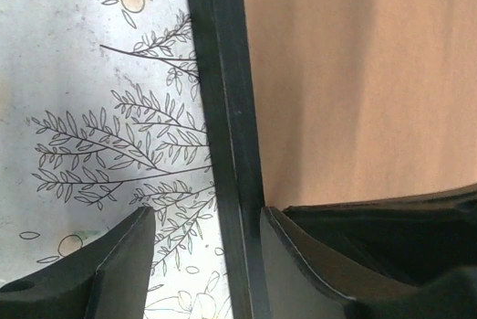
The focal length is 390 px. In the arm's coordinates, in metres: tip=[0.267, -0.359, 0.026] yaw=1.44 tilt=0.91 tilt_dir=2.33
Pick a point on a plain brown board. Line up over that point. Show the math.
Plain brown board: at (379, 12)
Where the gripper would land: (183, 199)
Offset right in the picture: about 0.120 m
Offset up in the picture: about 0.083 m
Picture right, in the arm's axes = (cos(yaw), sin(yaw)) = (cos(1.44), sin(1.44)) = (0.130, 0.991)
Picture up, in the arm's axes = (-sin(yaw), cos(yaw)) = (-0.991, 0.130)
Move = offset right * picture right + offset up * picture up = 0.120 * (0.130, 0.991) + 0.083 * (-0.991, 0.130) = (-0.067, 0.130) m
New position = tip + move = (0.267, -0.359) + (-0.067, 0.130) = (0.200, -0.229) m
Length of the move = sqrt((-0.067)^2 + 0.130^2) = 0.146 m
Lined up to begin with (within 0.02 m)? 0.146 >= 0.02, so no
